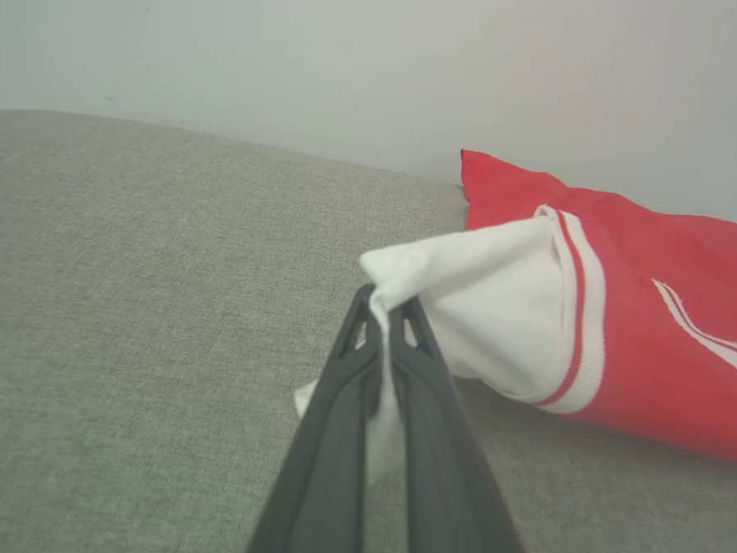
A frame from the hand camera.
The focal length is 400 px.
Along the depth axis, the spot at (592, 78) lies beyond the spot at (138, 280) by 23.0 cm.
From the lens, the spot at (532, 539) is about 13.7 cm away.
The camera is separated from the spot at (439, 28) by 41.9 cm.
